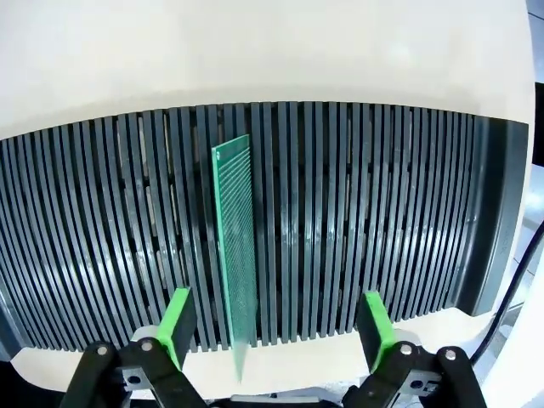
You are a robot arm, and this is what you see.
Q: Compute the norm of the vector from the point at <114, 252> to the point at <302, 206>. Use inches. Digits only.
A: 5.1
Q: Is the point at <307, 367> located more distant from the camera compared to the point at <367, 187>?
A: Yes
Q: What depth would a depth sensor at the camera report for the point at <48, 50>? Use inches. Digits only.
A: 5.9
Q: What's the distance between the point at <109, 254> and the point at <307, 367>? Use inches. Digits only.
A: 8.1
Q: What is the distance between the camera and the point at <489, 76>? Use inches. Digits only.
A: 8.1
